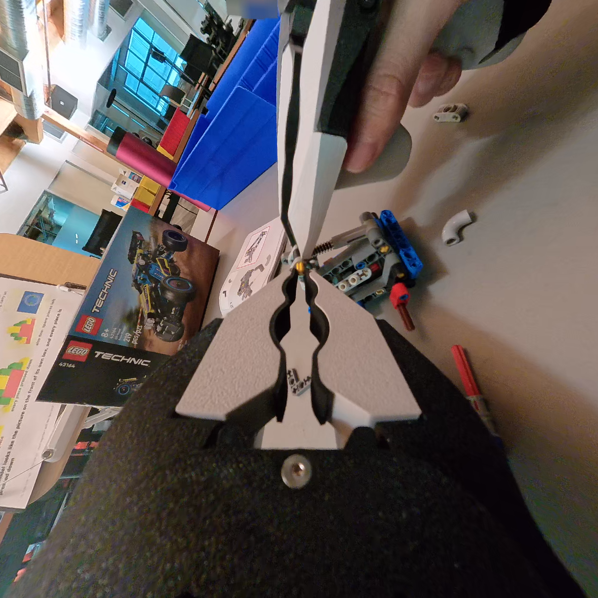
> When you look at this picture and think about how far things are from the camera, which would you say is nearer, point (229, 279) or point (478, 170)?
point (478, 170)
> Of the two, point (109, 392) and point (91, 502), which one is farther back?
point (109, 392)
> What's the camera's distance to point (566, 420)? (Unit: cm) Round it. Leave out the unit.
9
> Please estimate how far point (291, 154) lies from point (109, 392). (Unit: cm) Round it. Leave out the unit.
33
